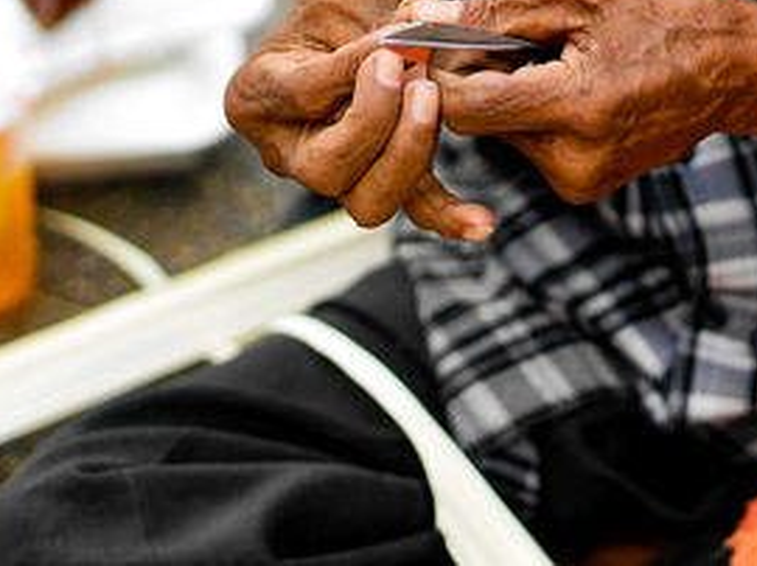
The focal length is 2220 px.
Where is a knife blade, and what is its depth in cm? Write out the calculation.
Position in the image: (455, 40)
Edge pixels: (379, 37), (553, 51)
Apparent size = √((553 − 379)² + (51 − 37)²) = 175 px
Physical size ≈ 6.8 cm
Distance = focal length × physical size ÷ apparent size = 2220 × 6.8 ÷ 175 = 86.3 cm
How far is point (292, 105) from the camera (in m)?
0.91
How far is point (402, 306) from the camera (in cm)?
116.2
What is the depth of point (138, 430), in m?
1.05
